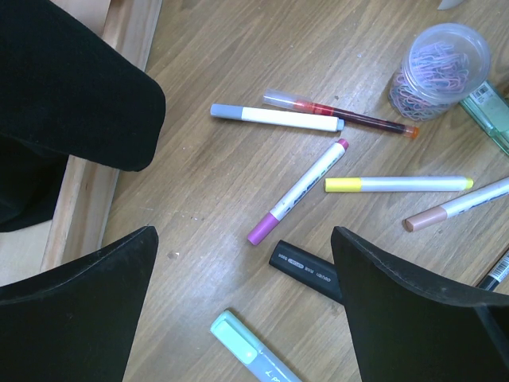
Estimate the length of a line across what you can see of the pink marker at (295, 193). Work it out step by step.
True span ≈ 12.2 cm
Edges: (250, 242), (346, 140)
Apparent span = √((346 − 250)² + (242 − 140)²) = 140 px
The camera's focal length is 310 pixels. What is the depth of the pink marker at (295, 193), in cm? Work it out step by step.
Depth = focal length × true span ÷ apparent span = 310 × 12.2 ÷ 140 = 27.0 cm
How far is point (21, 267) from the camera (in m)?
0.299
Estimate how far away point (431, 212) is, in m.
0.260
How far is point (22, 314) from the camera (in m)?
0.065
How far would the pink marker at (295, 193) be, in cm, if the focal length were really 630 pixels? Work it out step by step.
Depth = focal length × true span ÷ apparent span = 630 × 12.2 ÷ 140 = 54.9 cm
